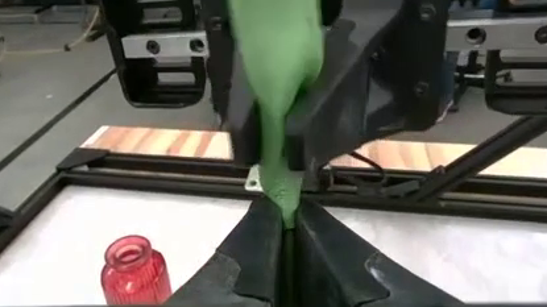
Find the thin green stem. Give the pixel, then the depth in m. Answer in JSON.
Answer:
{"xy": [281, 196], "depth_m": 0.103}

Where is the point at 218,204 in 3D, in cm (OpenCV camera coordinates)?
(-7.6, 6.9, 57.5)

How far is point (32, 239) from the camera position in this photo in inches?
20.39

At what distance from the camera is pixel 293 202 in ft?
0.334

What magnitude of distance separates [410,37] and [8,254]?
0.533 m

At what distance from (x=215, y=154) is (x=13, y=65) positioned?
3579 millimetres

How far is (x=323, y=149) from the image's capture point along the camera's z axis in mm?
111

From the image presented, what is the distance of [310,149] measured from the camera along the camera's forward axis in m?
0.104

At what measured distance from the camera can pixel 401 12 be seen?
128mm

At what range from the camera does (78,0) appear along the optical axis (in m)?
4.555

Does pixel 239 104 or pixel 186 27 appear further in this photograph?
pixel 186 27

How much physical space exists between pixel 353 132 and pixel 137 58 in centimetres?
10.5

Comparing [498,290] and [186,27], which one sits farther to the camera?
[498,290]

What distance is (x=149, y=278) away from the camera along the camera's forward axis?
31.7 centimetres

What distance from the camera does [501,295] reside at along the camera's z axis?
44.2 centimetres

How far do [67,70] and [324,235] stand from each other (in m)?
3.726

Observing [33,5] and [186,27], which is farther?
[33,5]

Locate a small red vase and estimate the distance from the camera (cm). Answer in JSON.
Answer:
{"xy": [133, 273], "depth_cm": 31.4}

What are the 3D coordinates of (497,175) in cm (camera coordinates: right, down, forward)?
(29.7, 3.0, 58.6)
